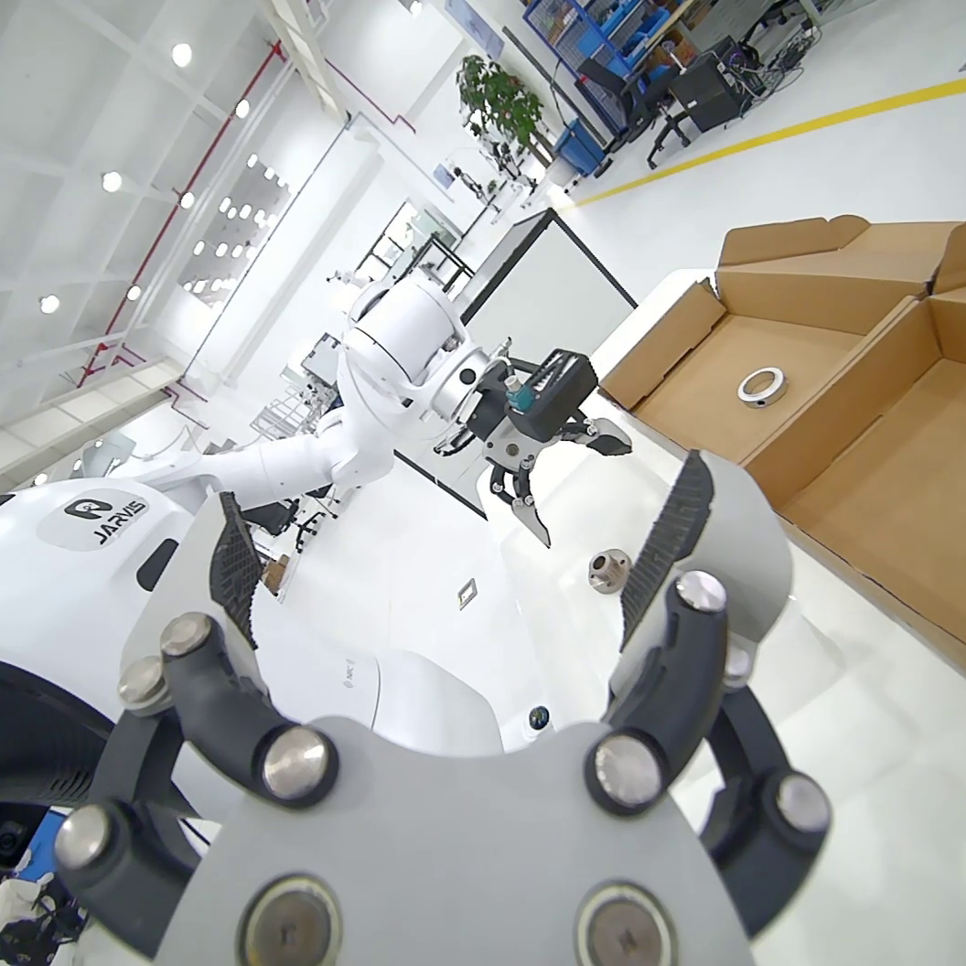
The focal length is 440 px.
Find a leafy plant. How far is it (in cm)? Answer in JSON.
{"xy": [503, 112], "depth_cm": 364.3}
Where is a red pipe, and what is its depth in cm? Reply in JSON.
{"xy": [275, 48], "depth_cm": 475.9}
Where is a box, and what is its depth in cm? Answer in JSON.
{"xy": [939, 427], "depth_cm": 32.7}
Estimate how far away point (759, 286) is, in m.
0.539
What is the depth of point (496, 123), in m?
3.838
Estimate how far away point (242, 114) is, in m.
4.912
